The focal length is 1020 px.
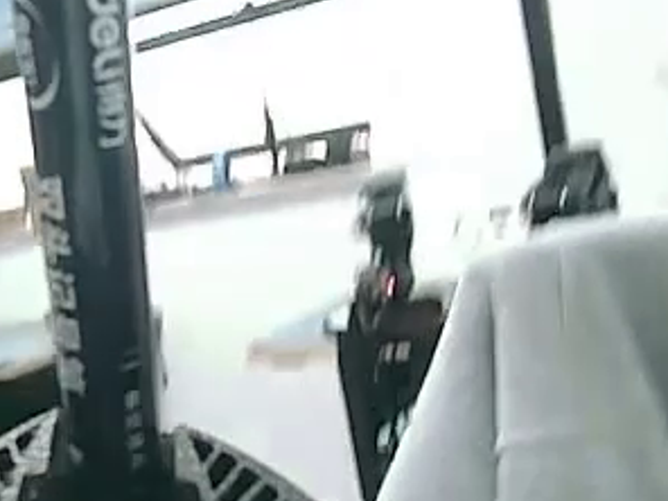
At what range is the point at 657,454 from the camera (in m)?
0.447

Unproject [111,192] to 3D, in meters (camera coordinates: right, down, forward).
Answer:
(-0.024, -0.006, 0.110)

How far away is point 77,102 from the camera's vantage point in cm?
10.5

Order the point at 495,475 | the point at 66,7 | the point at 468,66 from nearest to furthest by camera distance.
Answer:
the point at 66,7 → the point at 495,475 → the point at 468,66

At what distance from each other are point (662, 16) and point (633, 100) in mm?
146

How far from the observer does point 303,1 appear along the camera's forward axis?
82.46 inches

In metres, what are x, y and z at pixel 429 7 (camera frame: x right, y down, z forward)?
(0.180, -0.466, 2.026)

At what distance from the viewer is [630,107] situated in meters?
1.913

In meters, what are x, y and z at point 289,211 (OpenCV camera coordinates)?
(-0.094, -0.085, 2.199)

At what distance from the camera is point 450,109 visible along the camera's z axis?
6.690 ft

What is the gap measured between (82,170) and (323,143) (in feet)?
6.726

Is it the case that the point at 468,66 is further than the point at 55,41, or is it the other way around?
the point at 468,66

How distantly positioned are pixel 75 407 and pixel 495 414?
34.9cm

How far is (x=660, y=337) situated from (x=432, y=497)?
11.8cm

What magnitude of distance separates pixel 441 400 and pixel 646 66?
156.3cm

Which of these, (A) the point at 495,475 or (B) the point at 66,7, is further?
(A) the point at 495,475

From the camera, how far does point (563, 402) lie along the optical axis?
17.21 inches

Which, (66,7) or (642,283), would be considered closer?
(66,7)

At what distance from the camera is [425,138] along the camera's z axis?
206.5cm

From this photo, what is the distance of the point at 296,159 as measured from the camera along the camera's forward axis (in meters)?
2.173

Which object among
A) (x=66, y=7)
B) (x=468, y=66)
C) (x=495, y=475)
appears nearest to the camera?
(x=66, y=7)

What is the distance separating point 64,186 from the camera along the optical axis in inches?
4.29
